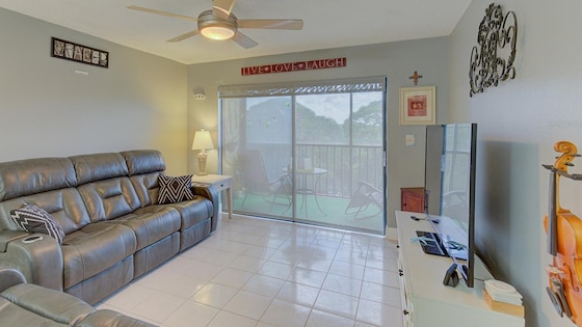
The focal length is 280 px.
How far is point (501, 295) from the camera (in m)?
1.31
